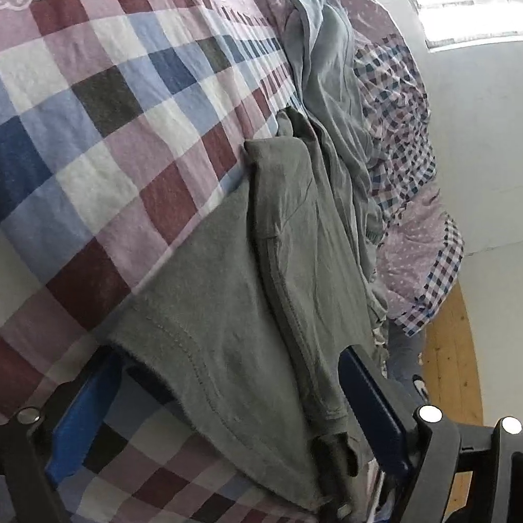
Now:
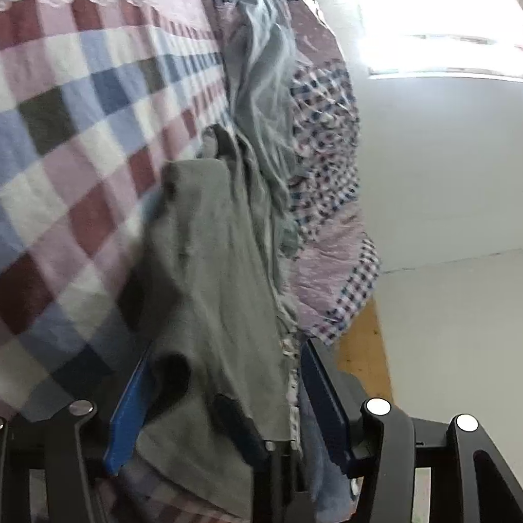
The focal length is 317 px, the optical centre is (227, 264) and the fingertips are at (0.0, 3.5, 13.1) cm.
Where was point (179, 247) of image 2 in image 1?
[269, 229]
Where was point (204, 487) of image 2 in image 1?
[294, 489]
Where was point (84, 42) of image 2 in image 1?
[135, 24]
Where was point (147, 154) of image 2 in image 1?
[222, 132]
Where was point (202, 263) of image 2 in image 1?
[293, 247]
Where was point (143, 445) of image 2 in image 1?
[228, 446]
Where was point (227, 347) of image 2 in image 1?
[322, 338]
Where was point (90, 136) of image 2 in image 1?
[156, 114]
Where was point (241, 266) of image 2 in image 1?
[331, 251]
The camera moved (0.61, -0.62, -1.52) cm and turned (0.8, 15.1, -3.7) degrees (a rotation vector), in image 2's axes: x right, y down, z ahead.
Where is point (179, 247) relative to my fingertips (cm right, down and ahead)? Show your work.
Match in image 1: (269, 229)
Lens distortion: small
With the camera's turn undone = (269, 229) rotated by (-0.8, -15.1, 3.7) degrees = (187, 234)
Parallax in y = 234 − 247 = -13 px
Pixels from centre = 234 − 264 = -30 px
Depth = (focal length × move down − pixels from centre × move ahead) ÷ parallax = (317 × (-0.62) − (-30) × (-1.52)) ÷ (-13) = (-196.54 − 45.6) ÷ (-13) = -242.14 ÷ (-13) = 18.6 cm
Right of the camera = (x − centre x) × depth ÷ focal length = (179 − 227) × 18.6 ÷ 317 = -2.8 cm
Down from the camera = (y − centre y) × depth ÷ focal length = (247 − 264) × 18.6 ÷ 317 = -1.0 cm
Offset = (right, down, depth) − fingertips = (-2.8, -1.0, 18.6) − (0.0, 3.5, 13.1) = (-2.8, -4.5, 5.5) cm
Would the fingertips close on that exact spot? no
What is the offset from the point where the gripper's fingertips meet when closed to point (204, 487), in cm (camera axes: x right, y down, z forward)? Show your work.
Match in image 1: (294, 489)
Lens distortion: too large to triangulate
Depth by eye ≈ 20.4 cm
Right of the camera ≈ -1.8 cm
Down from the camera ≈ 17.5 cm
Offset = (right, down, depth) − fingertips = (-1.8, 17.5, 20.4) − (0.0, 3.5, 13.1) = (-1.8, 14.0, 7.3) cm
Would the fingertips close on that exact spot? no
